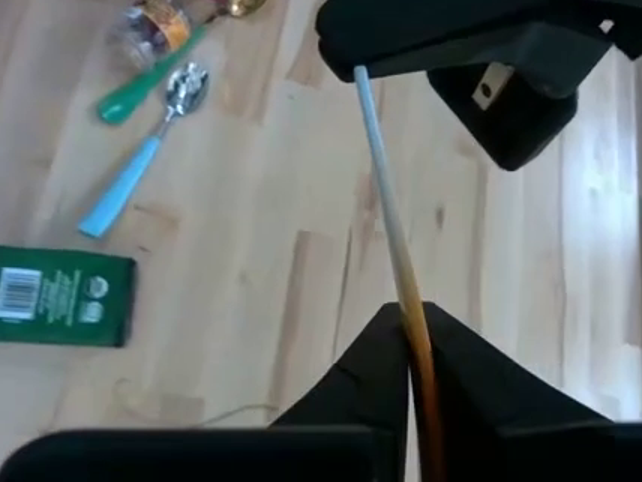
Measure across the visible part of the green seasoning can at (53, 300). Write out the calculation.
Physical span: about 5.6 cm
Opposite edges: (50, 343), (57, 250)
Span in pixels = sqrt((57 - 50)^2 + (343 - 250)^2) = 93 px
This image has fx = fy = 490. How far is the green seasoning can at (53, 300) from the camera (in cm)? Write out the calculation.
Distance = focal length * physical span / span in pixels = 490 * 5.6 / 93 = 29.5 cm
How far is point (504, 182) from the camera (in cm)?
48.7
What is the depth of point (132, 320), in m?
0.334
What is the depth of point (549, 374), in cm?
45.9
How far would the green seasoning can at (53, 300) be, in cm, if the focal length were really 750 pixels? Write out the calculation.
Distance = focal length * physical span / span in pixels = 750 * 5.6 / 93 = 45.2 cm
